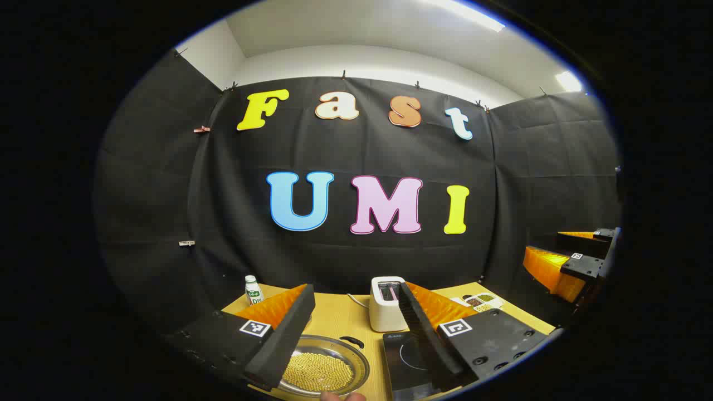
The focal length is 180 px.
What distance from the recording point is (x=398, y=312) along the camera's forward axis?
0.425 metres

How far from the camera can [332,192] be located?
84.6cm

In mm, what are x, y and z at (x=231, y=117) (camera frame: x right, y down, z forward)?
(-791, -607, 761)

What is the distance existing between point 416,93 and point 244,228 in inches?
51.38

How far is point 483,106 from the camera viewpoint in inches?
36.36

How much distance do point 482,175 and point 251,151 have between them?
1.317 m

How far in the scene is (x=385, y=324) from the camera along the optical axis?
42.4 centimetres

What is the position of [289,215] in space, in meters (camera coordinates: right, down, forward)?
(-0.342, 0.063, 0.830)

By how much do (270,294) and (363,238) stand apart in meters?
0.551

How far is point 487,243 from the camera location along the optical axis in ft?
2.962

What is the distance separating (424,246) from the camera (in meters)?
0.875

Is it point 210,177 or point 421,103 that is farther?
point 421,103

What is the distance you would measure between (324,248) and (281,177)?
447mm

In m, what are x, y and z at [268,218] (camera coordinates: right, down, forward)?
(-0.463, 0.081, 0.822)

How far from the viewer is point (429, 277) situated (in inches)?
34.59

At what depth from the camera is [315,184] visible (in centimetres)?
83.7

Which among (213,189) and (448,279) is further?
(448,279)

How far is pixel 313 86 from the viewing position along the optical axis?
2.669 ft

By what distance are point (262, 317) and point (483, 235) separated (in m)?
1.164

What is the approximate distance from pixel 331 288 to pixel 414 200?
0.674 m
